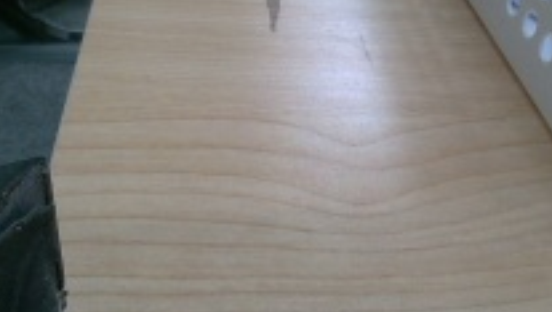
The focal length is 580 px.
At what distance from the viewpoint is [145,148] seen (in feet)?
0.56

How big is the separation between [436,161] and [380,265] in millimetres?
46

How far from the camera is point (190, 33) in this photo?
0.22 meters

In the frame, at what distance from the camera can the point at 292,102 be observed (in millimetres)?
194

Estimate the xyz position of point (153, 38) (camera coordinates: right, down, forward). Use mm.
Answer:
(-45, -43, 213)

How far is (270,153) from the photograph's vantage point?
0.574 ft

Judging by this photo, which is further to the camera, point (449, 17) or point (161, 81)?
point (449, 17)

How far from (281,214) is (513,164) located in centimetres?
7.8

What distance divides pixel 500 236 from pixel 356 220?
0.04m

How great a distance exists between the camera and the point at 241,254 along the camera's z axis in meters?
0.15

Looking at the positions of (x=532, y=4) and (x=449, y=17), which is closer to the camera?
(x=532, y=4)

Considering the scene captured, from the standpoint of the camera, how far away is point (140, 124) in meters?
0.18

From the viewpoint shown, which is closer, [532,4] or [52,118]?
[532,4]

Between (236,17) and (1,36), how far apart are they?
4.219 feet

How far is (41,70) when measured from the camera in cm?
126.0

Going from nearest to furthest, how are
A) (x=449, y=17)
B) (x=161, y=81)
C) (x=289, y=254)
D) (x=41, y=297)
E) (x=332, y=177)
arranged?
(x=41, y=297) < (x=289, y=254) < (x=332, y=177) < (x=161, y=81) < (x=449, y=17)

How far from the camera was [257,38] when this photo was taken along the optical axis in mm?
219

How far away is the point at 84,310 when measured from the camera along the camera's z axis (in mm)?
132

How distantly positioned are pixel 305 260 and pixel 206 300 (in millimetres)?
27

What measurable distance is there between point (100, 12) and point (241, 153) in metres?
0.09

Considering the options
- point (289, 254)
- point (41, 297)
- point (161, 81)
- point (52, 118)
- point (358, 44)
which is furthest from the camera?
point (52, 118)

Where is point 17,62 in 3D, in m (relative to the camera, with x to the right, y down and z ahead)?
(-0.567, -0.204, 1.273)

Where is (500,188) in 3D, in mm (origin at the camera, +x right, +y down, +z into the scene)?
(67, 10, 173)
